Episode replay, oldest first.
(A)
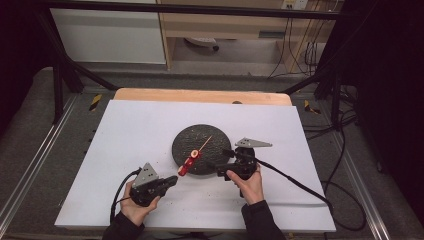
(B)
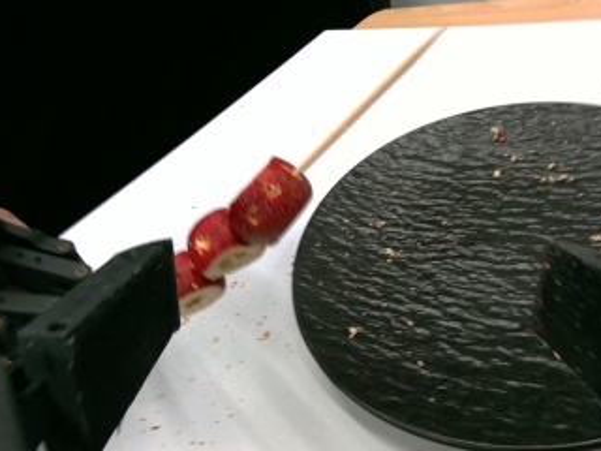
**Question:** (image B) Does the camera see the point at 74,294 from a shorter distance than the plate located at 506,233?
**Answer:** Yes.

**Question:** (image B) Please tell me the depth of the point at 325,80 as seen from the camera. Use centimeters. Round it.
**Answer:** 46 cm.

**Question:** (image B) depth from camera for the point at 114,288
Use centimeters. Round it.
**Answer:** 7 cm.

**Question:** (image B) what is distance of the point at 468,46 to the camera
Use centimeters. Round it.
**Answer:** 37 cm.

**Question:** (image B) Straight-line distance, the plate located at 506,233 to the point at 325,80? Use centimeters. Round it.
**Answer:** 32 cm.

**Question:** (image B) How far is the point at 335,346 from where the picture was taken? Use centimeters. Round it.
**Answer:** 20 cm.

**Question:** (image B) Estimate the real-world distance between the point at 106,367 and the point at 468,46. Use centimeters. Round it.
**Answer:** 41 cm.

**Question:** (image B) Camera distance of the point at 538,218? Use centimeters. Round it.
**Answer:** 20 cm.

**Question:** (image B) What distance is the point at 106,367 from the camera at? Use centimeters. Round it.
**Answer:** 7 cm.

